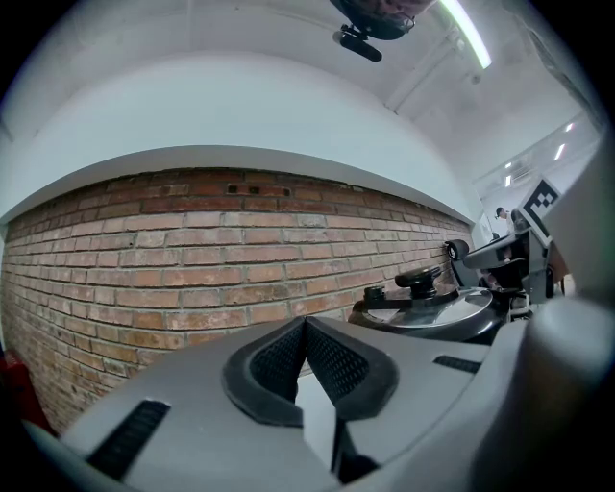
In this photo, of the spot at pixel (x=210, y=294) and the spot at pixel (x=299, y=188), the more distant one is the spot at pixel (x=299, y=188).
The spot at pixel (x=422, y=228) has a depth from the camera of 785 millimeters.
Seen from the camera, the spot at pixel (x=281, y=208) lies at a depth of 492 millimeters.
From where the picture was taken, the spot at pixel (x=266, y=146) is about 371 millimeters away.
